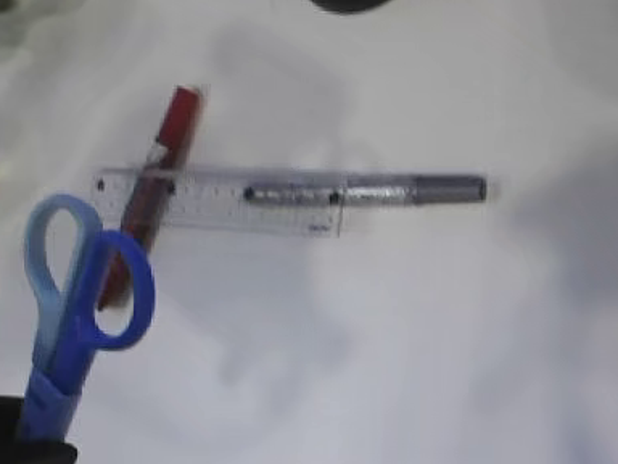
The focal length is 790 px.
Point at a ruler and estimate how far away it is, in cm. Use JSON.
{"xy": [210, 197], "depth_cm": 42.2}
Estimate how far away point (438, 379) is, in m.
0.366
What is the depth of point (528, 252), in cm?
35.3
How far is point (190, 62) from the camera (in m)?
0.448
